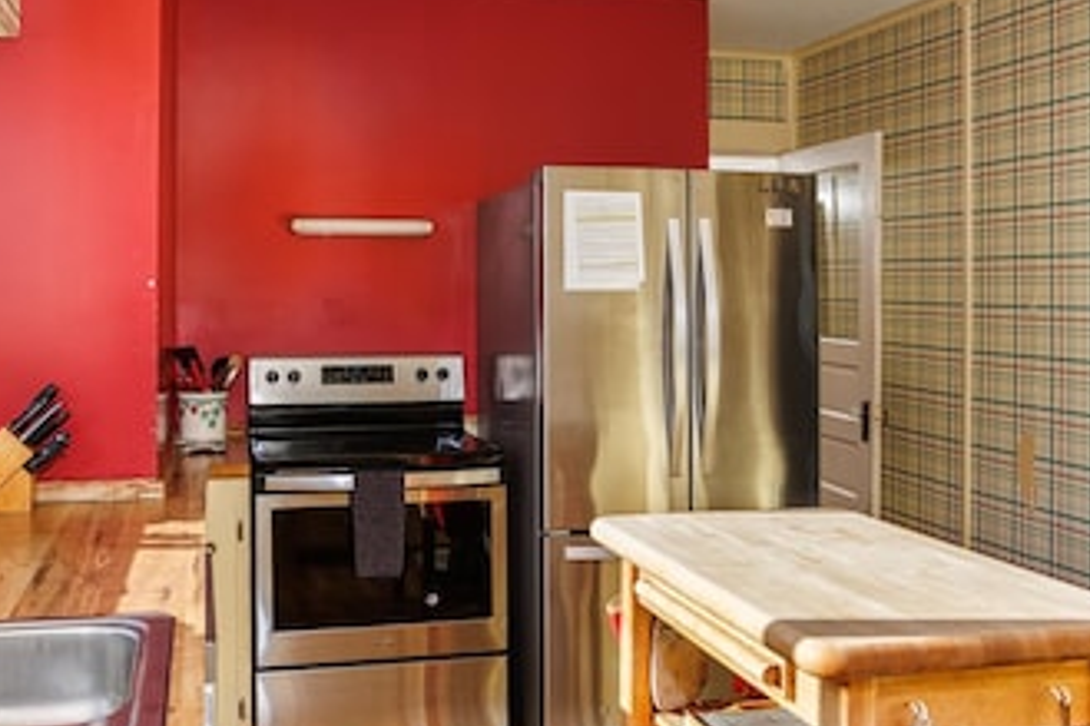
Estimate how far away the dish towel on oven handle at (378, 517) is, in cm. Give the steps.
Opposite edges: (378, 468), (378, 580)
Real size ≈ 30.8 cm
Size in the image = 580 - 468 = 112 px
Focal length ≈ 1340 px
Distance = focal length * real size / size in the image = 1340 * 30.8 / 112 = 368.5 cm
